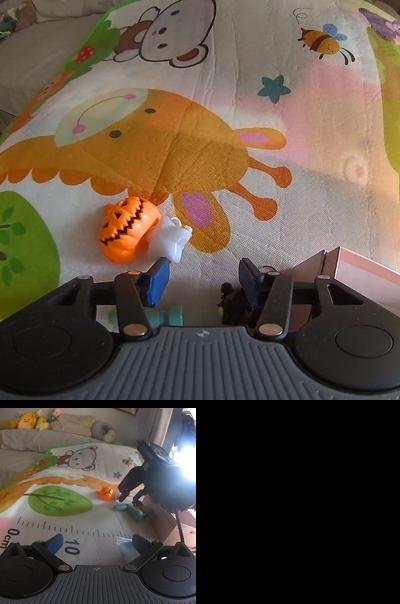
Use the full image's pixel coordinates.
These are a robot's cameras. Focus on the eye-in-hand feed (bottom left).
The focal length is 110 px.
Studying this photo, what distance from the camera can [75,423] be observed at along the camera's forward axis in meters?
0.990

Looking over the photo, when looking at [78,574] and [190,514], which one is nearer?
[78,574]

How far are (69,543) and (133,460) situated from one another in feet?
1.903

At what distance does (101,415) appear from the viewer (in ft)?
3.445

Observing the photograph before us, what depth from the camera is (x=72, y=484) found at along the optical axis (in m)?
0.355

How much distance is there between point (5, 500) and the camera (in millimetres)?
210

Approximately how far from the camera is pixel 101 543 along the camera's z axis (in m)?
0.189

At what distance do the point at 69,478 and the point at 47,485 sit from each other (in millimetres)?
107

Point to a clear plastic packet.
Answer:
[124, 547]

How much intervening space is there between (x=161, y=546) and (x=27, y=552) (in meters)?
0.119

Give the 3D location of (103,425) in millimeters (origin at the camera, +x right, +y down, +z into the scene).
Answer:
(61, -937, 1060)

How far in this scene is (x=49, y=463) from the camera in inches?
24.73

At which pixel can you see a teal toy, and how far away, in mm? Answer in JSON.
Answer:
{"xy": [128, 509], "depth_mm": 316}

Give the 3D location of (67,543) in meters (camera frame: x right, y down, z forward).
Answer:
(-0.048, 0.059, 0.167)

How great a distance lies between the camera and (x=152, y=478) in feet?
0.686

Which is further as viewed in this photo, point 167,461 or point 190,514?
point 190,514

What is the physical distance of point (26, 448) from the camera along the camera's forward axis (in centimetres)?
98.3

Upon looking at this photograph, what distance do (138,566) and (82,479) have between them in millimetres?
409
